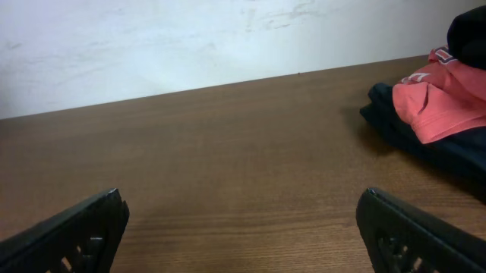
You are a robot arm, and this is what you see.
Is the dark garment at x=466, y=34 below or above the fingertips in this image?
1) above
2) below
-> 1) above
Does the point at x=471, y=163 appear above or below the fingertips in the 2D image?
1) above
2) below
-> 1) above
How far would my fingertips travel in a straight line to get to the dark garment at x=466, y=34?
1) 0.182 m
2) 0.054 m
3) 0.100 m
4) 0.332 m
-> 4) 0.332 m
